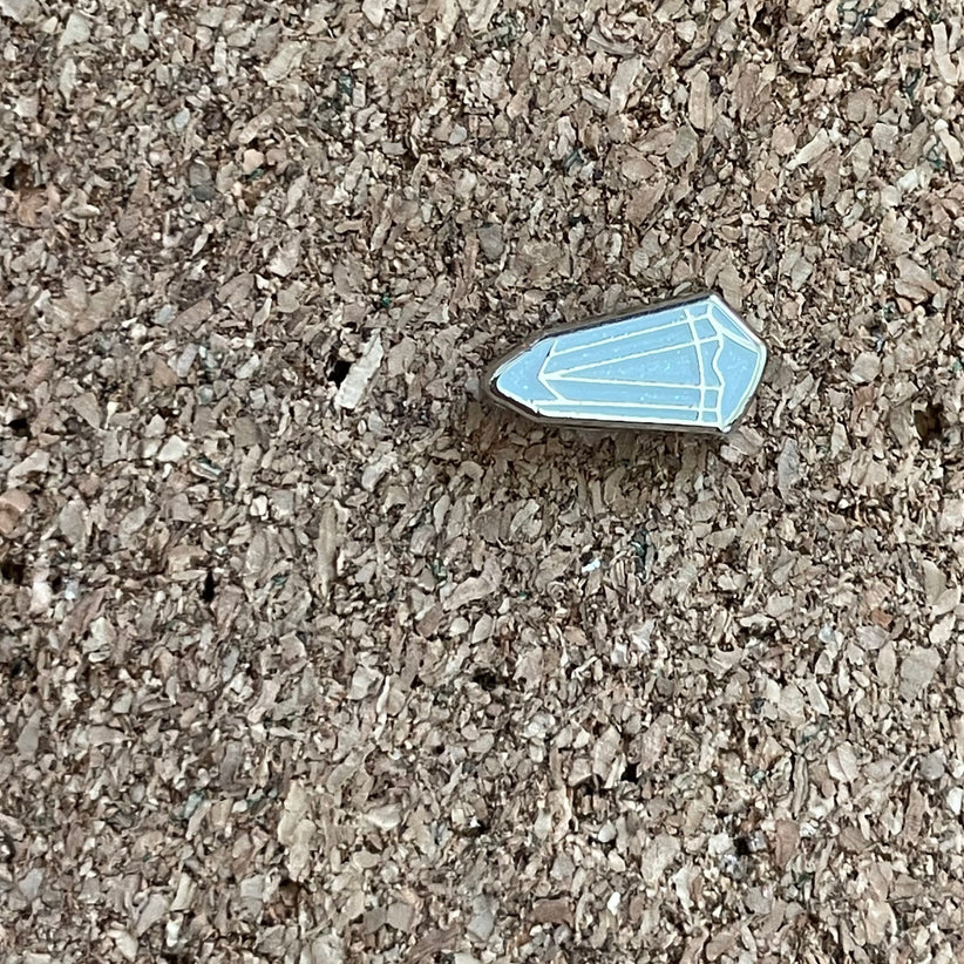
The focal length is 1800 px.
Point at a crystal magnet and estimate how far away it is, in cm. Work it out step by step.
Position in the image: (637, 368)
Edge pixels: (482, 384), (764, 359)
Apparent span = sqrt((764 - 482)^2 + (384 - 359)^2) = 283 px
Physical span: about 2.0 cm
Distance = focal length * physical span / apparent span = 1800 * 2.0 / 283 = 12.7 cm
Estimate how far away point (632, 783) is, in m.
0.131
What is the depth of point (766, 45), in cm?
13.4
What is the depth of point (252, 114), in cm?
12.7
